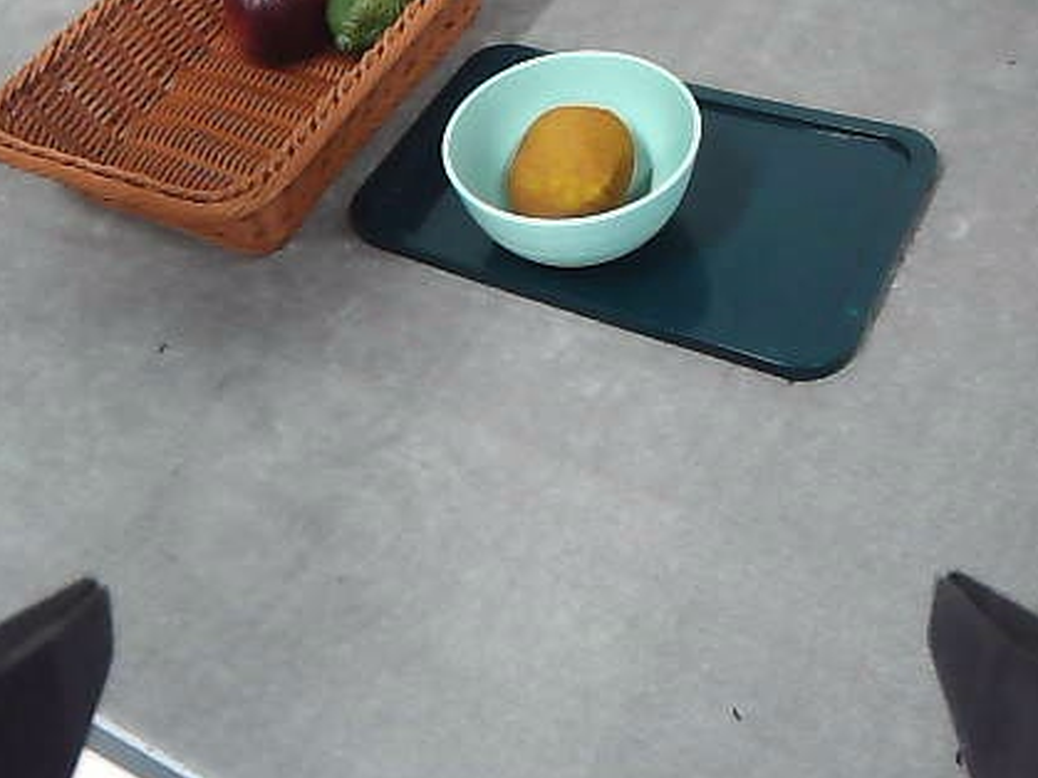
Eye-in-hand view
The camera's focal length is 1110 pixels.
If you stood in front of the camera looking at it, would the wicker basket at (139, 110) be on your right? yes
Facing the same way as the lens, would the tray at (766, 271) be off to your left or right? right
